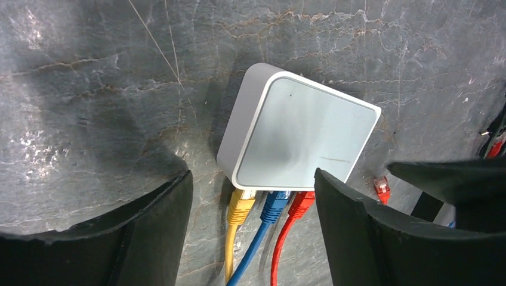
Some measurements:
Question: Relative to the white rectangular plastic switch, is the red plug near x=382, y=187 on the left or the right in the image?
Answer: right

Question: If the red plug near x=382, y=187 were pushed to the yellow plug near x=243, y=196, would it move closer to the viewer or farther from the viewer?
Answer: closer

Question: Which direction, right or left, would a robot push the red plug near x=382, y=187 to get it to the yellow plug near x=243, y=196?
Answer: left

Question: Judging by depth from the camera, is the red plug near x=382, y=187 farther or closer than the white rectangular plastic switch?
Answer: farther

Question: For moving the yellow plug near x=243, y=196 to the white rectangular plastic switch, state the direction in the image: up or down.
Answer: up

